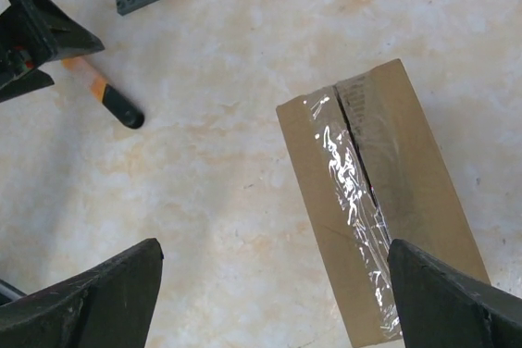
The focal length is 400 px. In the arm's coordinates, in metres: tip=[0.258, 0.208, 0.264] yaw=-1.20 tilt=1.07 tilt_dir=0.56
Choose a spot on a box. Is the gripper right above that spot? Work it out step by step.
Box: at (379, 195)
Where the gripper would land: (340, 253)
Offset right in the picture ≈ 0.027 m
Offset up in the picture ≈ 0.037 m
Picture right, in the arm's axes = (cos(yaw), sin(yaw)) = (cos(-1.20), sin(-1.20)) = (0.362, -0.932)
Picture up, in the arm's axes = (-sin(yaw), cos(yaw)) = (0.932, 0.362)
Move = offset right · picture right + offset up · picture up = 0.027 · (0.362, -0.932) + 0.037 · (0.932, 0.362) = (0.044, -0.012) m
Target = tip + move = (0.258, 0.208) + (0.044, -0.012) = (0.302, 0.196) m
Length of the move = √(0.044² + (-0.012)²) = 0.046 m
Lined up (within 0.02 m)? 0.046 ≥ 0.02, so no
